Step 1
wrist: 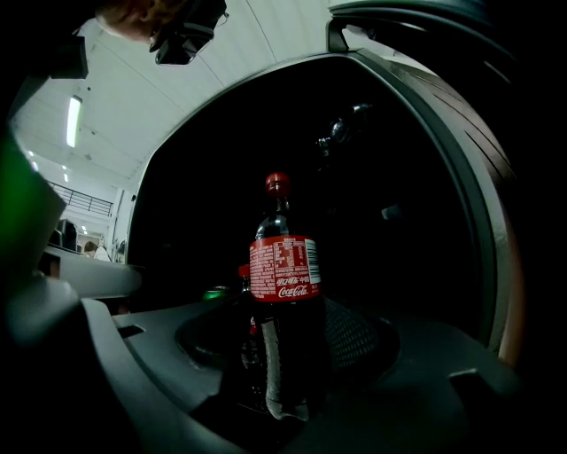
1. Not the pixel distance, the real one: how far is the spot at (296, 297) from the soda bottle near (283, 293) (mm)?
9
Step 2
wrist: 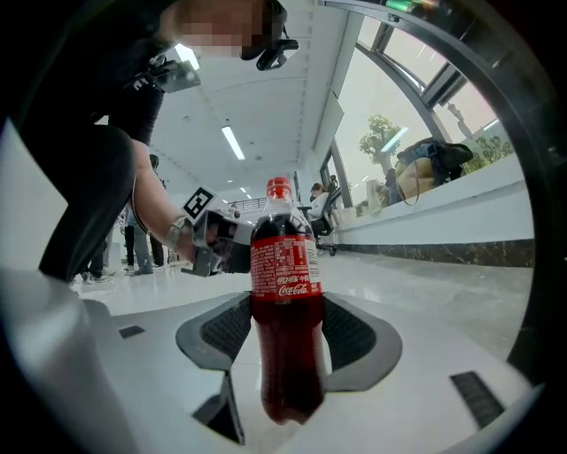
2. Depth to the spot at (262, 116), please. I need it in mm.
2290
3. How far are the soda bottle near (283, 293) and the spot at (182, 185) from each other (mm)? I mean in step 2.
5196
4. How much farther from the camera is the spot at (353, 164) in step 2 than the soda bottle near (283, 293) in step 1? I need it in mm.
1638
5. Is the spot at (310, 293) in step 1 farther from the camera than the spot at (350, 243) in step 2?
no
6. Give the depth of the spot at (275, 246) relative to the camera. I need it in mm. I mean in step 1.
94
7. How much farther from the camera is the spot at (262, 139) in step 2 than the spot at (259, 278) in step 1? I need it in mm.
2826
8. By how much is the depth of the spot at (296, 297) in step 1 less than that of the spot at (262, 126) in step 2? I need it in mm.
2446
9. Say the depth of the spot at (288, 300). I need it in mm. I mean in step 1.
81
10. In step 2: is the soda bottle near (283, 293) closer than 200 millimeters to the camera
yes
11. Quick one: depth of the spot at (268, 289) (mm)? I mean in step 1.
86
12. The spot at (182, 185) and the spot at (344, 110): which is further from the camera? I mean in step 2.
spot at (182, 185)
